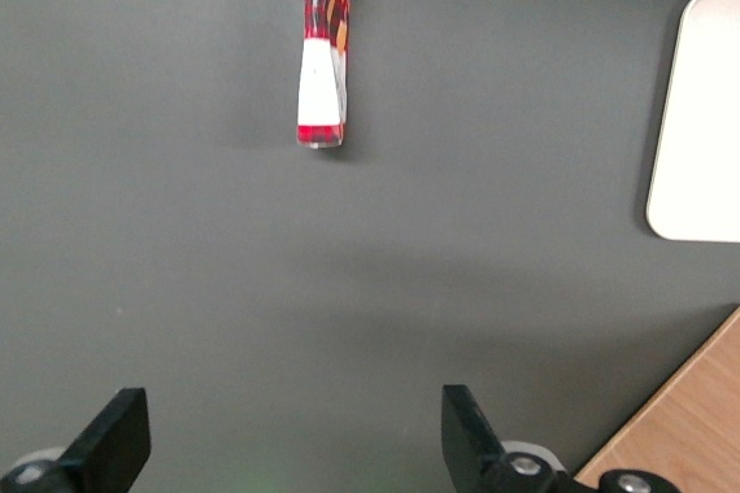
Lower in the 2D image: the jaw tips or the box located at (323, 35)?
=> the jaw tips
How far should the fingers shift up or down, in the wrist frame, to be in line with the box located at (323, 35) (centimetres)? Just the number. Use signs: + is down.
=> -17.3
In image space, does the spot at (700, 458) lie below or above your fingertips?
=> below
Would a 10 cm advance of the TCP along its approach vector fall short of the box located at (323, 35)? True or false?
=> true
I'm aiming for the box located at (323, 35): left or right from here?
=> right
